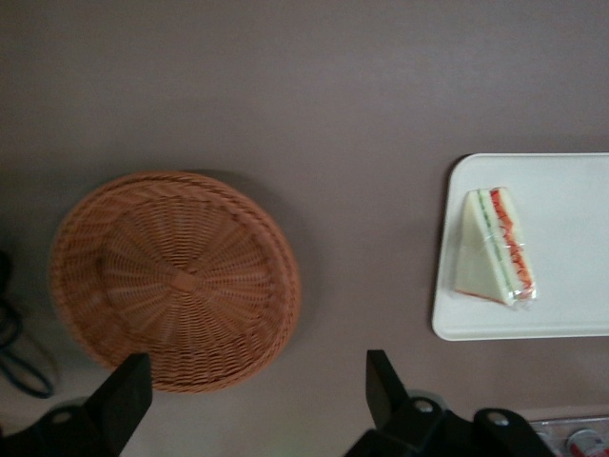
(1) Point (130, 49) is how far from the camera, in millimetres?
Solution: 401 millimetres
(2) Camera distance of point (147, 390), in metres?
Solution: 0.142 metres
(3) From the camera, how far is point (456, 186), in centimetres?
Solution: 46.2 centimetres
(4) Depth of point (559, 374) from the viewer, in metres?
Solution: 0.566 metres
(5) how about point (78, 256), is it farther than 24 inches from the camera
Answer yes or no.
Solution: No
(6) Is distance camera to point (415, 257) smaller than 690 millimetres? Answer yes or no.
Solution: Yes
